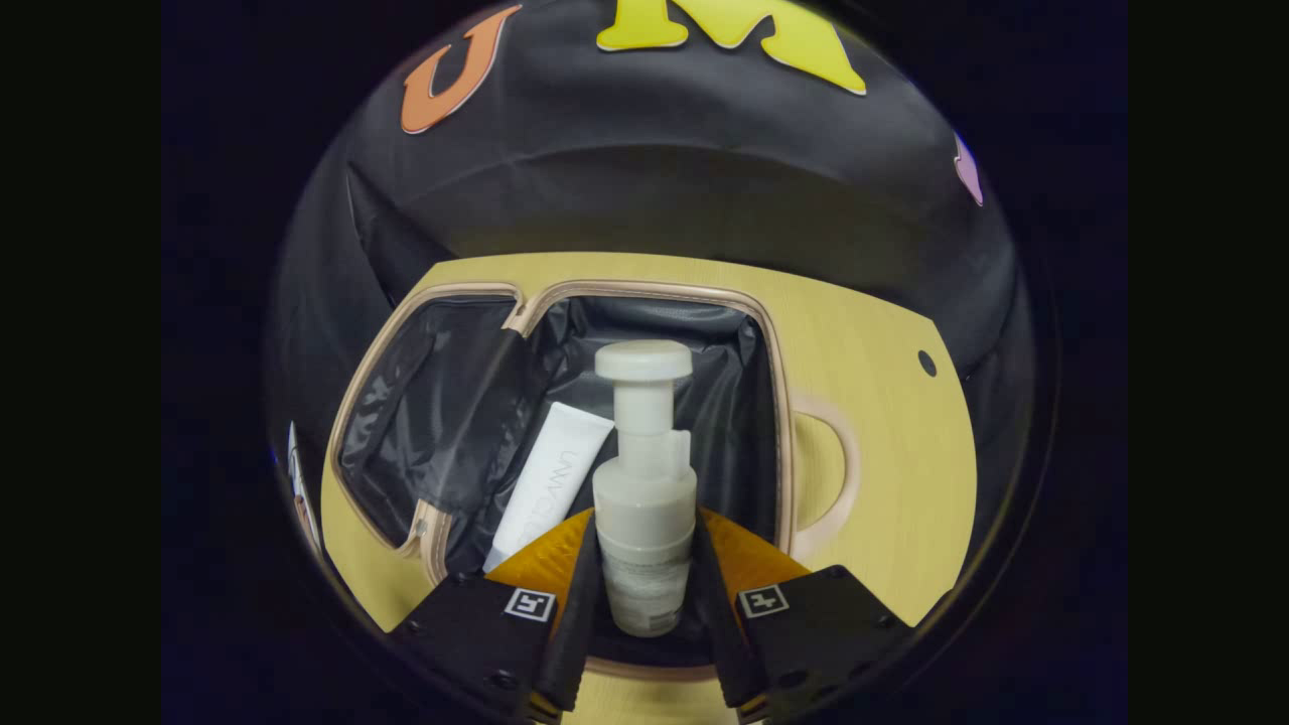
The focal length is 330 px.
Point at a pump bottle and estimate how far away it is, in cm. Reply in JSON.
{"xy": [645, 503], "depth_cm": 9.7}
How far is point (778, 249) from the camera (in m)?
0.50
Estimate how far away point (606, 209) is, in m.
0.43
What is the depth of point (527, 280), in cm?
43.1
